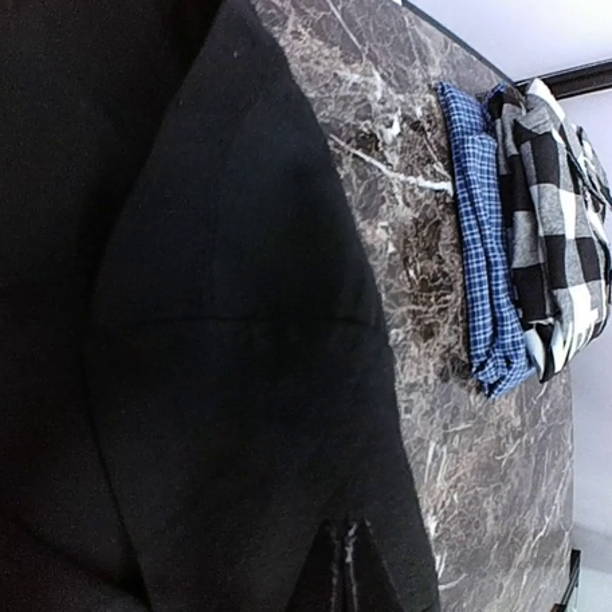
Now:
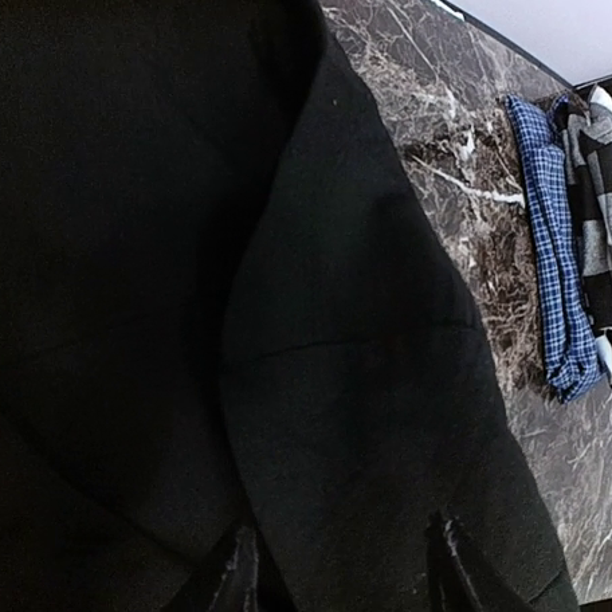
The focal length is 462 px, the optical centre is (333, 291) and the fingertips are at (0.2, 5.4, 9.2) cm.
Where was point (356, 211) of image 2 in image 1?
[258, 176]
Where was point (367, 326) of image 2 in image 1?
[264, 308]
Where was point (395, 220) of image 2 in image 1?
[305, 189]
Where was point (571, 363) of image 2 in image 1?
[497, 356]
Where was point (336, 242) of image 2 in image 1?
[231, 206]
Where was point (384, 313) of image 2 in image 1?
[283, 294]
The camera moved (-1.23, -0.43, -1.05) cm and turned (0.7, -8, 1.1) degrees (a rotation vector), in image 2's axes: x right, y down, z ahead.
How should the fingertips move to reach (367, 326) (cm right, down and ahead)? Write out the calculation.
In image 1: (264, 308)
Lens distortion: small
With the camera's turn undone = (264, 308) rotated by (-0.7, 8, -1.1) degrees = (329, 314)
Parallax in x = 329 - 367 = -38 px
Pixels from centre = 329 - 333 = -4 px
Depth = (focal length * move right - pixels from centre * move ahead) / parallax = (462 * (-1.23) - (-4) * (-1.05)) / (-38) = (-568.26 - 4.2) / (-38) = -572.46 / (-38) = 15.1 cm
Right of the camera = (x - centre x) * depth / focal length = (367 - 333) * 15.1 / 462 = 1.1 cm
Down from the camera = (y - centre y) * depth / focal length = (326 - 291) * 15.1 / 462 = 1.1 cm
Offset = (right, down, depth) - fingertips = (1.1, 1.1, 15.1) - (0.2, 5.4, 9.2) = (0.9, -4.3, 5.9) cm
Between the fingers? no
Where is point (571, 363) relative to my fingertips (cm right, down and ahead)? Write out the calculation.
In image 1: (497, 356)
Lens distortion: too large to triangulate
Depth by eye ~ 26.7 cm
Right of the camera ~ 15.3 cm
Down from the camera ~ 4.6 cm
Offset = (right, down, depth) - fingertips = (15.3, 4.6, 26.7) - (0.2, 5.4, 9.2) = (15.1, -0.8, 17.5) cm
Between the fingers? no
